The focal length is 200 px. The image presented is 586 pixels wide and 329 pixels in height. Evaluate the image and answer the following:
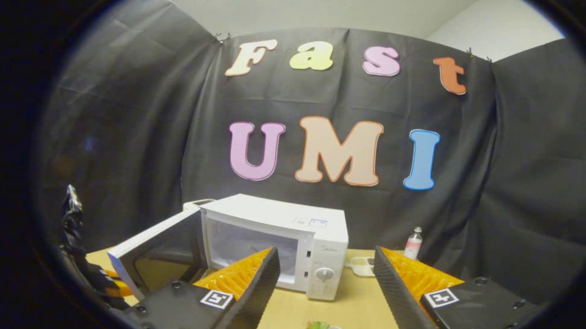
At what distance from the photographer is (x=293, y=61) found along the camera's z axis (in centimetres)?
87.1

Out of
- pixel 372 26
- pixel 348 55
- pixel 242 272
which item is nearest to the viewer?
pixel 242 272

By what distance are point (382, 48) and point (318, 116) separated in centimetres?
57.5

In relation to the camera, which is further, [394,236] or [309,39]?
[309,39]

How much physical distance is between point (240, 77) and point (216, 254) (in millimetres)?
937

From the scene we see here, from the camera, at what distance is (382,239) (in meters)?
0.758

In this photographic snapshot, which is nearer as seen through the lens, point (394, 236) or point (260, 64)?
point (394, 236)

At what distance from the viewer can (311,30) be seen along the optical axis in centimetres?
85.7

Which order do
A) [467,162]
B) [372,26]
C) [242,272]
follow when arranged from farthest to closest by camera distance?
[372,26] → [467,162] → [242,272]

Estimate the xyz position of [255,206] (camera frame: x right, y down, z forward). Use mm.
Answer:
(-126, 153, 605)

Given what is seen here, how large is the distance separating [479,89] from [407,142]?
627 mm

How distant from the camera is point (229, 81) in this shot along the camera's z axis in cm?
92.9

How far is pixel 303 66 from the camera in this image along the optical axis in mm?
860

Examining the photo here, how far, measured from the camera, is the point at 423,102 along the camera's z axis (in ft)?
2.328

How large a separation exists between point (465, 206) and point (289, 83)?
1132mm

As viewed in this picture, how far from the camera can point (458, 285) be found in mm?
50

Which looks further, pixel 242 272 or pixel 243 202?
pixel 243 202

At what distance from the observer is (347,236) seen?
41.2 centimetres

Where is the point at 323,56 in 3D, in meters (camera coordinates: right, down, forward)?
(0.127, -0.632, 0.841)

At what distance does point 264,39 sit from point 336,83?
577 millimetres

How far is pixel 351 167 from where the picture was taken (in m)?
0.791

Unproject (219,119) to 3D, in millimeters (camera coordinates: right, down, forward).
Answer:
(-393, -261, 931)

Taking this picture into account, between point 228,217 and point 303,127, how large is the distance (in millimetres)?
546
